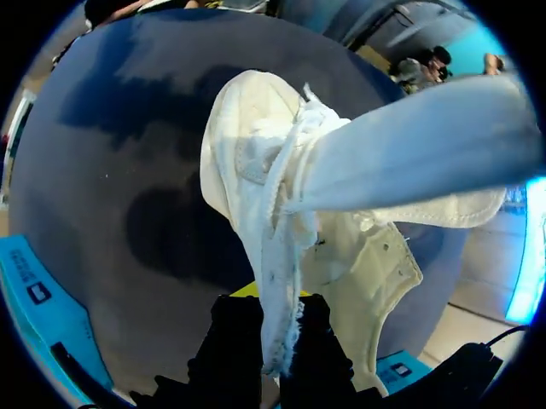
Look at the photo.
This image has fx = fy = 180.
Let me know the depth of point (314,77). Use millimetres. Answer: Approximately 223 mm
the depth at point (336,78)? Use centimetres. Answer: Approximately 23.1 cm
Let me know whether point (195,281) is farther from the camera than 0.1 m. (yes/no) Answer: Yes
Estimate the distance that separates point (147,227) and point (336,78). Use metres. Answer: Approximately 0.358 m
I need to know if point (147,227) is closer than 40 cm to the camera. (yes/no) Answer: Yes
